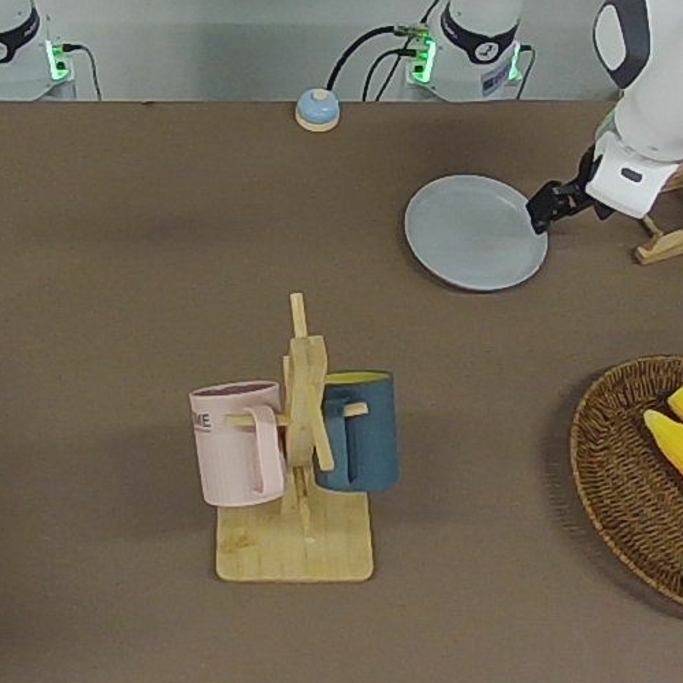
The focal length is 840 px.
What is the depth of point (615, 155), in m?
0.872
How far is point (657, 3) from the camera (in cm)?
81.2
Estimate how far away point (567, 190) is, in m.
0.969
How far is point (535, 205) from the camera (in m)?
1.012
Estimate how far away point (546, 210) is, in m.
0.983
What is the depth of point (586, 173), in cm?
94.6
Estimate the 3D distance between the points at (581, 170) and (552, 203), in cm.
4.8
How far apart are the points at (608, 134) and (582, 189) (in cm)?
9.5
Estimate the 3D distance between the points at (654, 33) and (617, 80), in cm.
5.9
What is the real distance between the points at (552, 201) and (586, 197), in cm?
4.6
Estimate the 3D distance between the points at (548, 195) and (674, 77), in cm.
22.4
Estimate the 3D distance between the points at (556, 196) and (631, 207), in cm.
11.0
